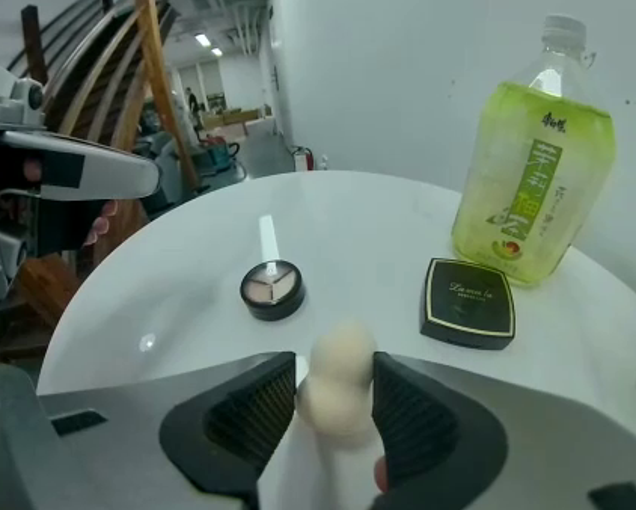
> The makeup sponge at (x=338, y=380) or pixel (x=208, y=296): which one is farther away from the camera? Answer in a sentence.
I think pixel (x=208, y=296).
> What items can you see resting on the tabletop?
A bottle, a dark square case and a round compact.
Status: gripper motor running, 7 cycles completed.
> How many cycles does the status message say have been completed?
The status message says 7 cycles have been completed.
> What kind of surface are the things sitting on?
They are on a round white table next to a white wall.
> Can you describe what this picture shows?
A gripper holds a pale, rounded, sponge-like object above a white table, with a green-labelled bottle and two small cosmetic cases beyond it.
